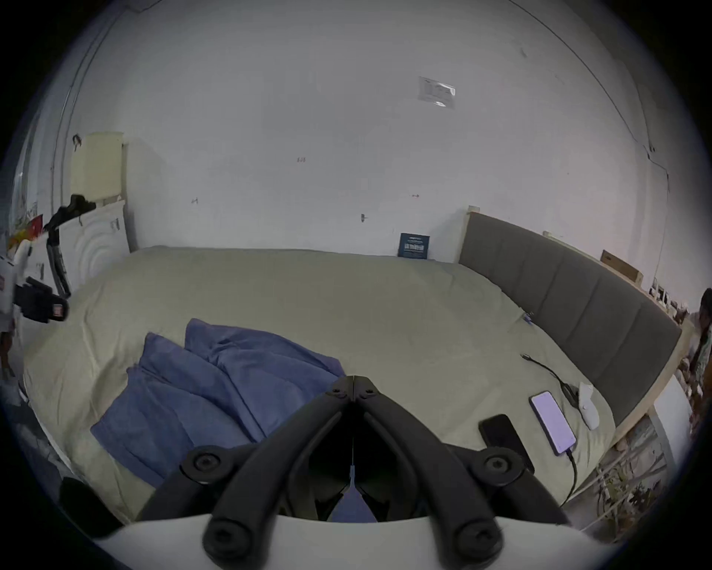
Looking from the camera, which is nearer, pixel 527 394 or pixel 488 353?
pixel 527 394

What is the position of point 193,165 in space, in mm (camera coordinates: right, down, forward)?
(-920, -678, 822)

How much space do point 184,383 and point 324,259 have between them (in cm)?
77.1

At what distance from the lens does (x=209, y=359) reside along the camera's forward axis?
0.331 metres

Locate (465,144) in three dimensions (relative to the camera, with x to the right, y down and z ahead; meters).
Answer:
(0.614, -0.793, 0.909)

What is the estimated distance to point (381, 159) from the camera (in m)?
0.945

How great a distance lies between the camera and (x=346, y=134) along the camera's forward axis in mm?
871

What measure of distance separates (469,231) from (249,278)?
3.612 ft

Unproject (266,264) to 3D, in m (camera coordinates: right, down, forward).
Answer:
(-0.382, -0.092, 0.843)

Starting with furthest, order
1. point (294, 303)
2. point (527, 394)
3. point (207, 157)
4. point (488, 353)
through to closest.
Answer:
1. point (207, 157)
2. point (294, 303)
3. point (488, 353)
4. point (527, 394)

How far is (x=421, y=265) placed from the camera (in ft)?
3.281

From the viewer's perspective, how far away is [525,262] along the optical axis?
0.629m

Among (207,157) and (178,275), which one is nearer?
(178,275)

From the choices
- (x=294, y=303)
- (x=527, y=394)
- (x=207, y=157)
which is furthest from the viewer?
(x=207, y=157)

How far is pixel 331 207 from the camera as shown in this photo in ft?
3.400

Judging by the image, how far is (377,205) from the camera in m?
1.053

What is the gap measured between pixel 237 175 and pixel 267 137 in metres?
0.250

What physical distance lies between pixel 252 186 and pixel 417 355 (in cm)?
107.4

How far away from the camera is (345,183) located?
3.241 ft

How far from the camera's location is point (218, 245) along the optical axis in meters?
1.052

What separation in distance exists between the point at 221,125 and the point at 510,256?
1.536 meters

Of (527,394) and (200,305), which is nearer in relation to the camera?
(527,394)

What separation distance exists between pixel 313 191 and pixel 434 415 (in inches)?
40.98
